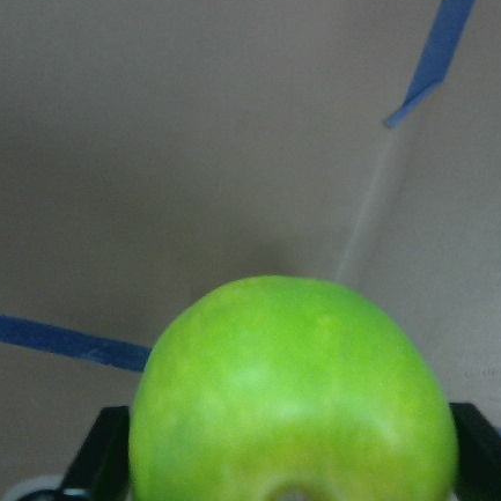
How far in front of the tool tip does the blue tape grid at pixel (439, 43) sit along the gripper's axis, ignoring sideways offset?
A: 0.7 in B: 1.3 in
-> A
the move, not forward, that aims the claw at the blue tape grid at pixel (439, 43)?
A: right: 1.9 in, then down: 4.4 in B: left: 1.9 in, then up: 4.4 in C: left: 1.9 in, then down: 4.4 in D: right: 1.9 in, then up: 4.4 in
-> D
